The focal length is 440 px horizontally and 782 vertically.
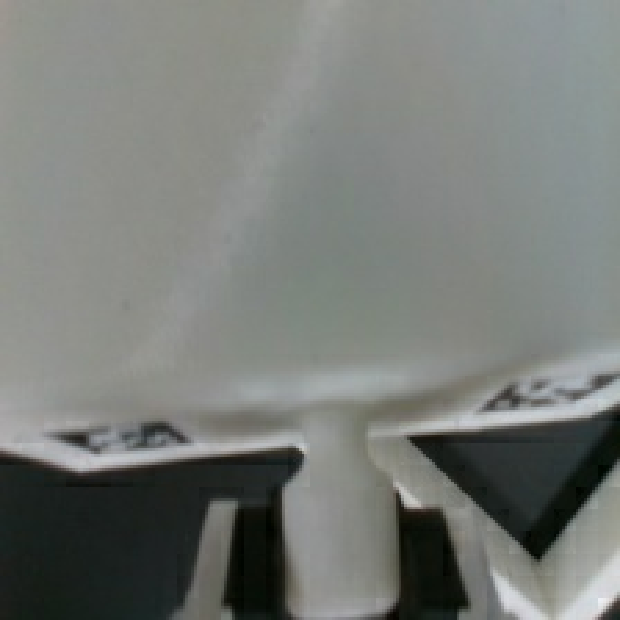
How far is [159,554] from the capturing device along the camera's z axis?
34.4 cm

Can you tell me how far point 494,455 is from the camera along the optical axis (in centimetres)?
29.9

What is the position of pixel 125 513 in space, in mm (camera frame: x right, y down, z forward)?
(-143, 89, 333)

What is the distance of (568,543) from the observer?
310 mm

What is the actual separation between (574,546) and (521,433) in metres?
0.065

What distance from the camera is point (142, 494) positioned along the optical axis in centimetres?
32.5

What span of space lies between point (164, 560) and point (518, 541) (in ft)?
0.884

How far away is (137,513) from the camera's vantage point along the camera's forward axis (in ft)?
1.089

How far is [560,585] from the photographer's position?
1.012 feet

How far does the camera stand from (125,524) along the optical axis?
0.336 m

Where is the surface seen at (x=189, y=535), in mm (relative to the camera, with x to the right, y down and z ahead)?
(-95, 99, 335)

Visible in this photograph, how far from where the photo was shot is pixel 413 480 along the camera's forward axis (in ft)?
0.926

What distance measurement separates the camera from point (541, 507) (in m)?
0.311

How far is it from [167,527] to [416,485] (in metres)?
0.187

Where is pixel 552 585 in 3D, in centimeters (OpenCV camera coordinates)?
(17.0, 11.3, 31.3)
